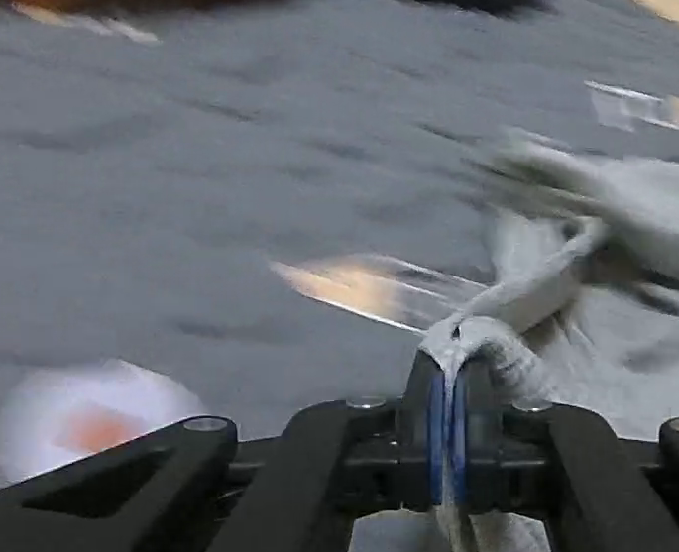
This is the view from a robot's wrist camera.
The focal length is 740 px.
distance from camera to the surface at column 72, row 64?
460 millimeters
From the camera, how far is the surface at column 624, row 103?
577 millimeters
Tell me how much more distant the surface at column 394, row 229 is than the surface at column 264, row 501.
319 millimeters
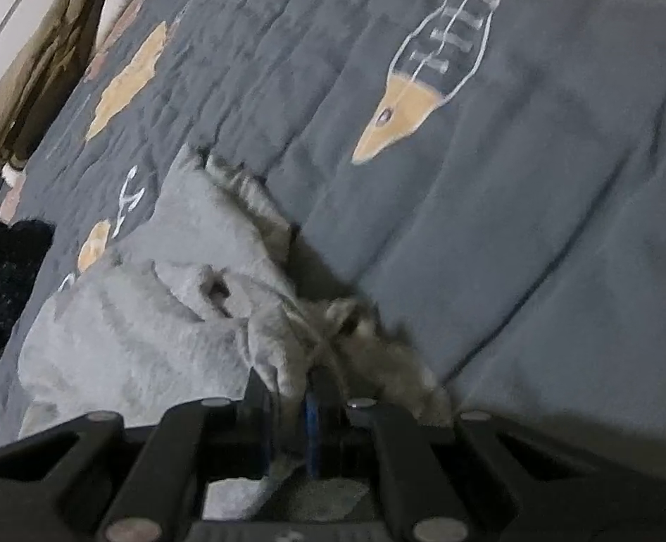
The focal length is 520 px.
distance from camera to the surface at column 569, row 387?
127 millimeters
From the camera, how far is the surface at column 84, row 211?
552 millimeters
Tell me how much more distant the surface at column 493, row 223 is than the surface at column 610, row 311.
39 millimeters
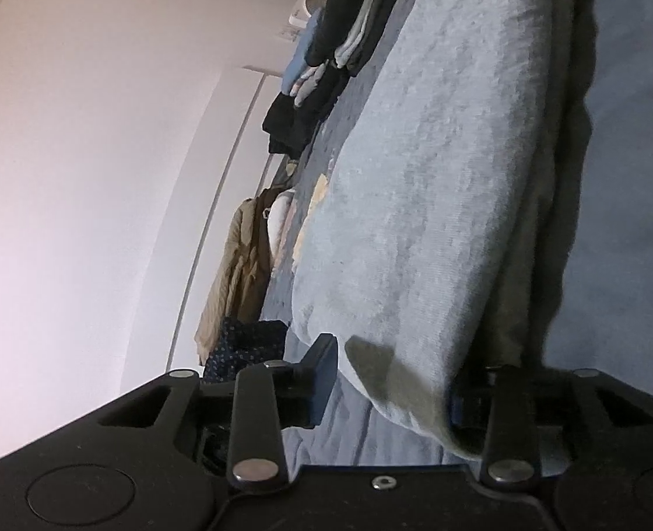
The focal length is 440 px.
distance from camera to the surface at column 115, row 280?
1732 millimeters
From the camera, how far is the surface at column 148, row 204?
1766 millimeters
Tell me how much more distant the surface at column 168, row 105 is than the surface at column 615, row 167.
1704 millimeters
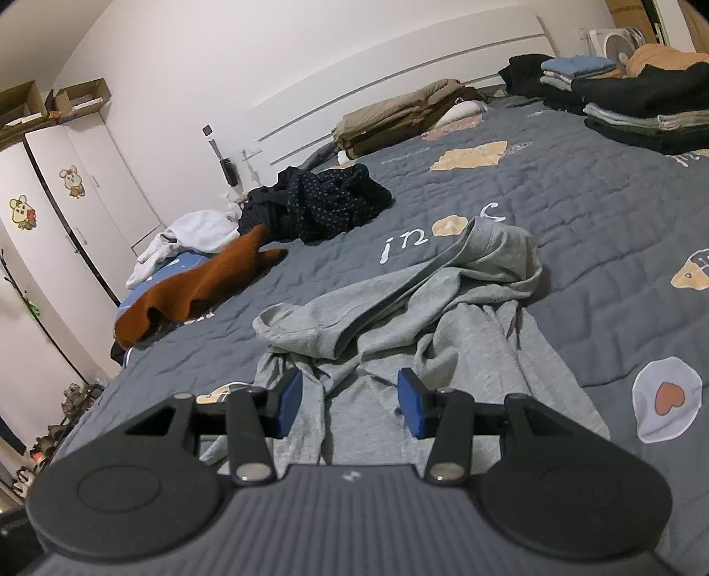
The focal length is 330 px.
distance from camera to the surface at column 536, row 84?
1013 millimeters
From the camera, how far is the surface at column 393, row 229?
548 millimeters
Tell me how much more distant the surface at column 422, row 149 is than the surface at column 572, row 236.
674 millimeters
